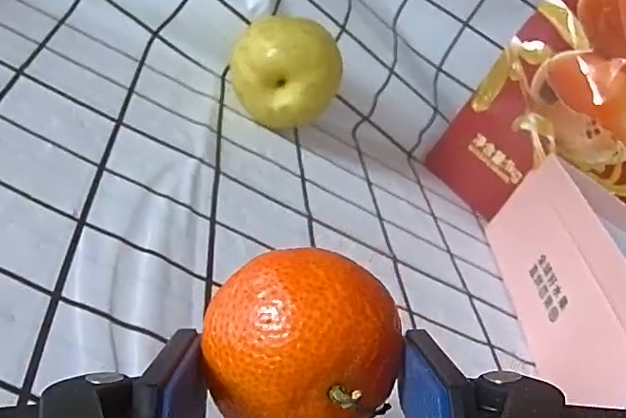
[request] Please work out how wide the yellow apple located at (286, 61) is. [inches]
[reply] I'd say 2.3 inches.
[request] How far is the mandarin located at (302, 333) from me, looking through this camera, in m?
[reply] It's about 0.125 metres away.
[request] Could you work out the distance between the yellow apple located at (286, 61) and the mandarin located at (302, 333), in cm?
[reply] ~25.0 centimetres
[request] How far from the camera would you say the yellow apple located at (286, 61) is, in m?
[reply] It's 0.359 metres away.
